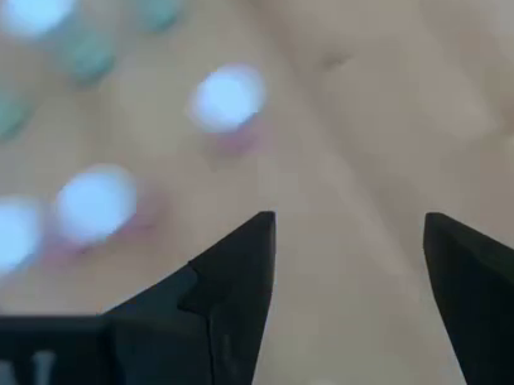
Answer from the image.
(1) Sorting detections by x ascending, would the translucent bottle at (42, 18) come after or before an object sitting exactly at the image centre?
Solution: before
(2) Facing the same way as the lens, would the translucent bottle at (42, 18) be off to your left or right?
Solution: left
